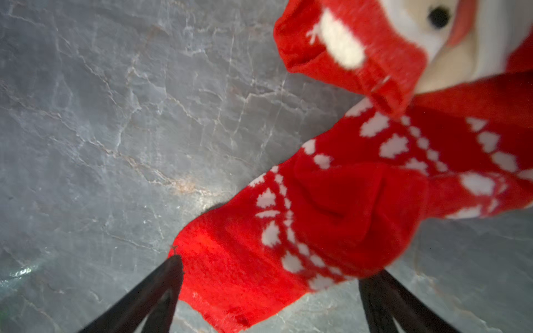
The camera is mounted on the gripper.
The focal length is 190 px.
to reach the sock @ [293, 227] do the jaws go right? yes
